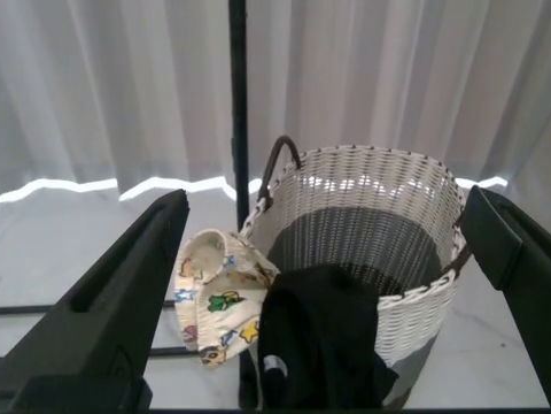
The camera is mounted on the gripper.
### How far away from the viewer does pixel (305,320) sit? Use cm.
36 centimeters

### How far away from the viewer does pixel (108,208) sit? Use cm.
131 centimeters

### How far away from the viewer does pixel (354,102) sit? Use cm.
133 centimeters

### How far away from the viewer does pixel (150,125) sit? Use cm.
136 centimeters

### How far away from the viewer does pixel (434,143) sit? Use cm.
143 centimeters

### How far away from the viewer does pixel (40,54) sit? Use cm.
121 centimeters

### how far away is pixel (177,47) from the camera in this shot
Use cm.
120 centimeters

